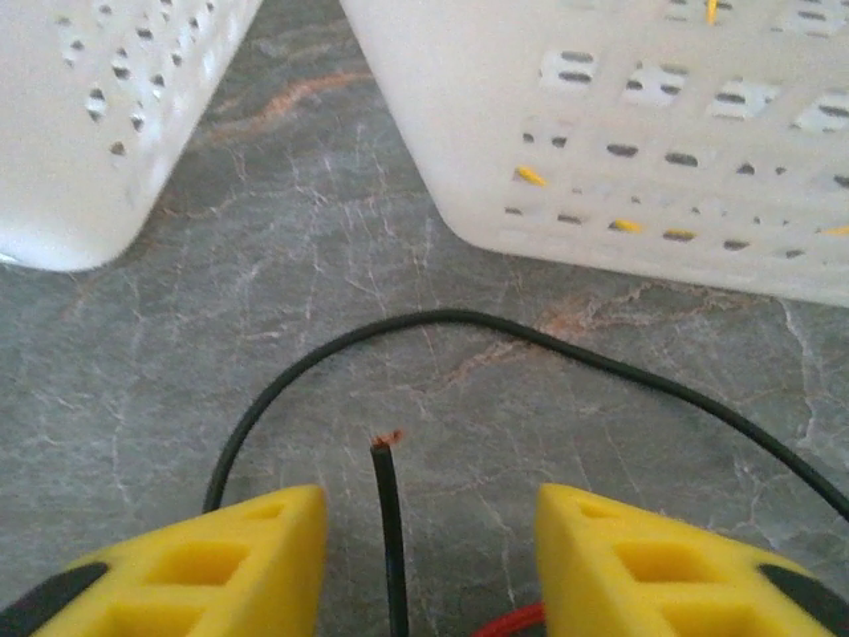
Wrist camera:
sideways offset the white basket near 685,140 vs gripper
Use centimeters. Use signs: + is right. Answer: +3.5
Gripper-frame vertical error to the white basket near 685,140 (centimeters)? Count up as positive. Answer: +6.3
